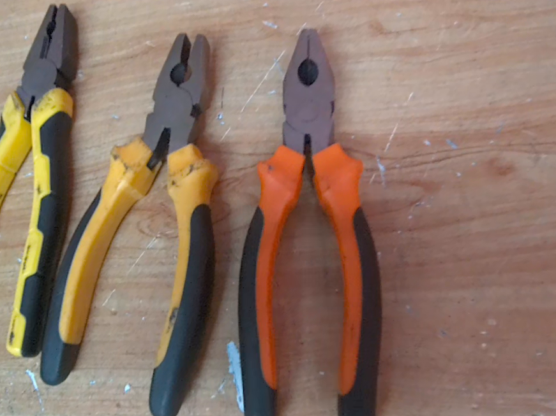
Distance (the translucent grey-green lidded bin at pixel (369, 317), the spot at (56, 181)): No translucent grey-green lidded bin visible
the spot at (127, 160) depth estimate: 18.9 cm
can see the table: Yes
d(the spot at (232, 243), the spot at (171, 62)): 8.9 cm
